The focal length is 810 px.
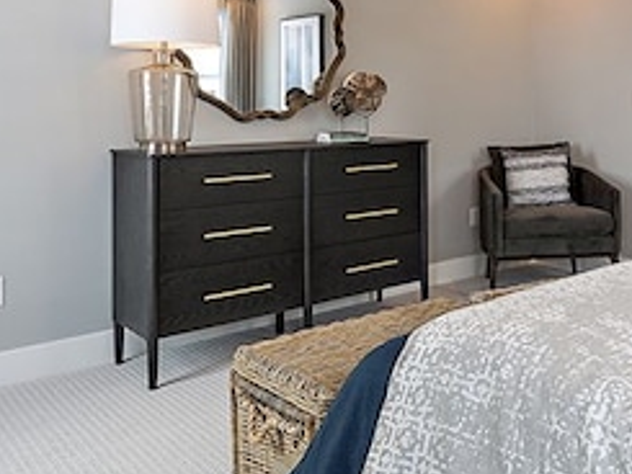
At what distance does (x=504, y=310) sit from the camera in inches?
63.9

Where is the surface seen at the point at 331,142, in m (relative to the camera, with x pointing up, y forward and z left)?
(0.47, 4.05, -0.09)

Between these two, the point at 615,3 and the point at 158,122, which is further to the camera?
the point at 615,3

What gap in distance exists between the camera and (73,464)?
116 inches

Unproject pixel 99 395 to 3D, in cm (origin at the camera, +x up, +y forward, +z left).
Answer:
(-62, 360, 85)

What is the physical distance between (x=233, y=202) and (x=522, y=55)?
2632 millimetres

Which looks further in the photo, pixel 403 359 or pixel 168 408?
pixel 168 408

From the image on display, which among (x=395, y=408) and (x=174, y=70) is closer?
(x=395, y=408)

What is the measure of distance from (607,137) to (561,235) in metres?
0.87

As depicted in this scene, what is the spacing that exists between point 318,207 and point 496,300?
2239mm

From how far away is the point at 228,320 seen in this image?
3747 millimetres

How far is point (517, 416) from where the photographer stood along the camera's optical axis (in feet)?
4.41

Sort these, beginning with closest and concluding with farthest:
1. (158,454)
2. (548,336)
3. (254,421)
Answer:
1. (548,336)
2. (254,421)
3. (158,454)

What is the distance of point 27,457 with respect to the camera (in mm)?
3032

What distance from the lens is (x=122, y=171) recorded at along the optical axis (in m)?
3.76

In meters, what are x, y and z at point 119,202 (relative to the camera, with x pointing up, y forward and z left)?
(0.17, 3.81, 0.84)

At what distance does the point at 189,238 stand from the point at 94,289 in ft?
2.03

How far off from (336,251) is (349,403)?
238cm

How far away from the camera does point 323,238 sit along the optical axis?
4.00 metres

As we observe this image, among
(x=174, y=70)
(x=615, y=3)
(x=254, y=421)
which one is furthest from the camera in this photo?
(x=615, y=3)

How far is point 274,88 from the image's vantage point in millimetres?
4294

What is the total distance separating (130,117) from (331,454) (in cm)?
259

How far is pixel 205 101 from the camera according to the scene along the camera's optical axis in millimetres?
4096
